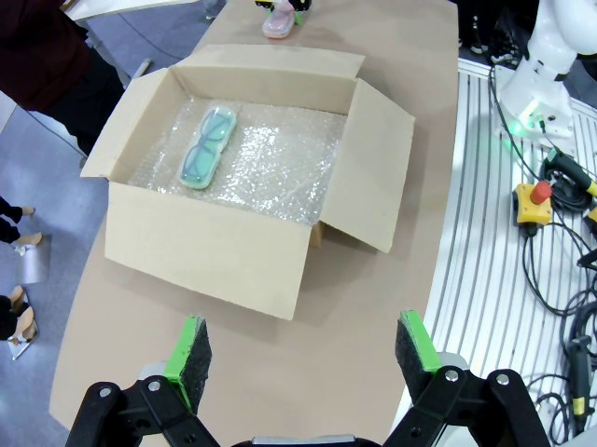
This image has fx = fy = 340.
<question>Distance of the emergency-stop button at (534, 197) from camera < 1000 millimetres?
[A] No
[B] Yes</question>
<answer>B</answer>
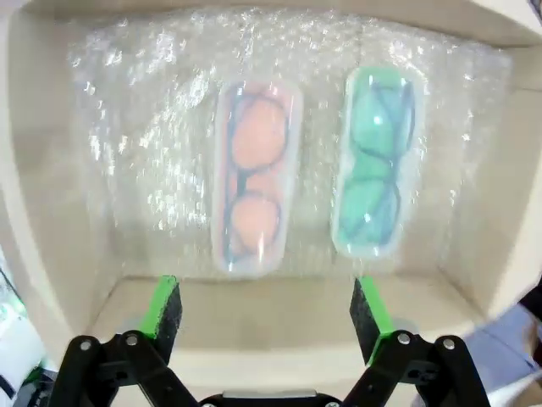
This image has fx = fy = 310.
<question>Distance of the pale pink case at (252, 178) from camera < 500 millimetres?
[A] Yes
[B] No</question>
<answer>A</answer>
